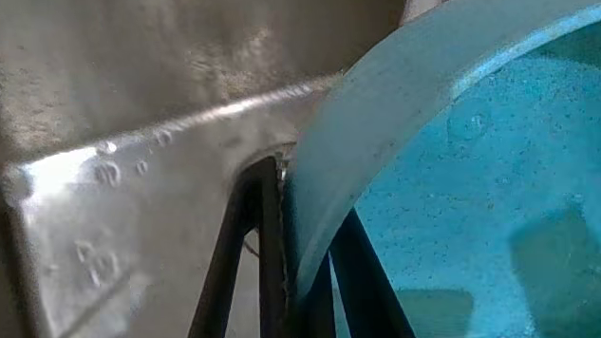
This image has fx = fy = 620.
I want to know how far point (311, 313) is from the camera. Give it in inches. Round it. 4
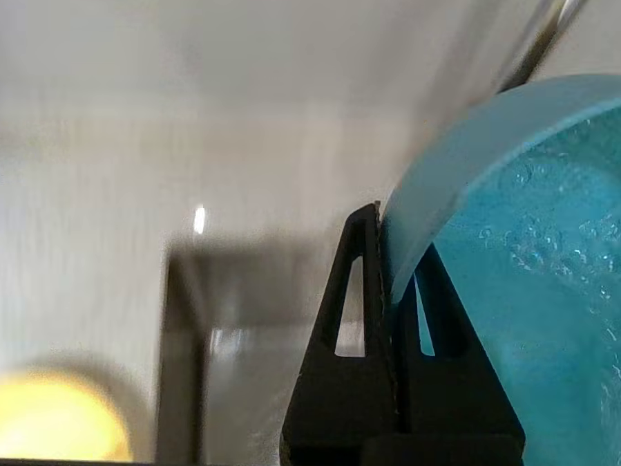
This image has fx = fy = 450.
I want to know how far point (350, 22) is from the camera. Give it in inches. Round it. 14
